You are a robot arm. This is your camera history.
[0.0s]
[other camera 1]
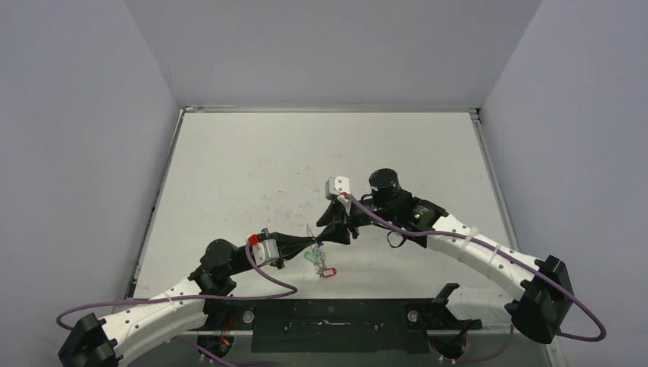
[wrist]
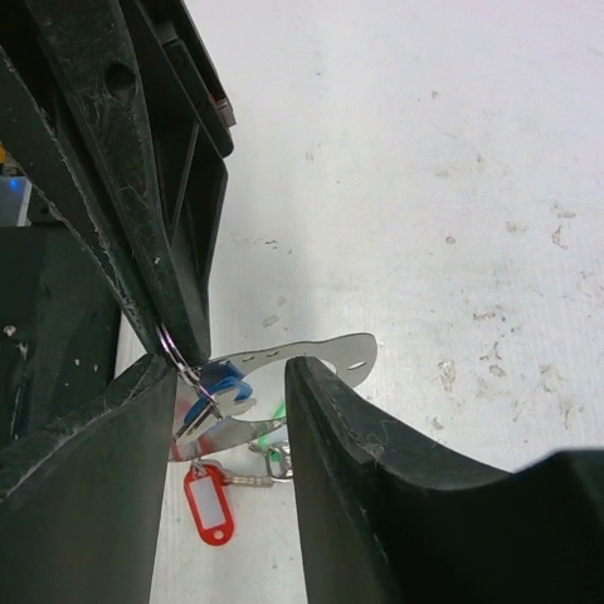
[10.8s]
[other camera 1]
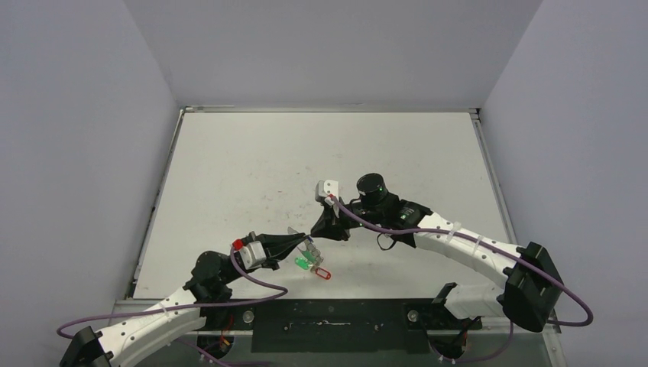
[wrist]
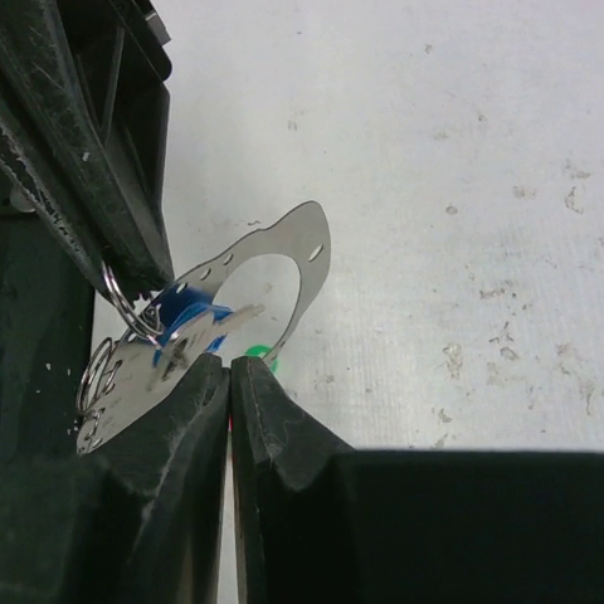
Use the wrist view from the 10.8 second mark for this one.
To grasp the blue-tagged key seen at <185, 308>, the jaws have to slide left.
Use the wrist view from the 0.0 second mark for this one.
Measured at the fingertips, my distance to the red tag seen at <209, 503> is 0.22 m.
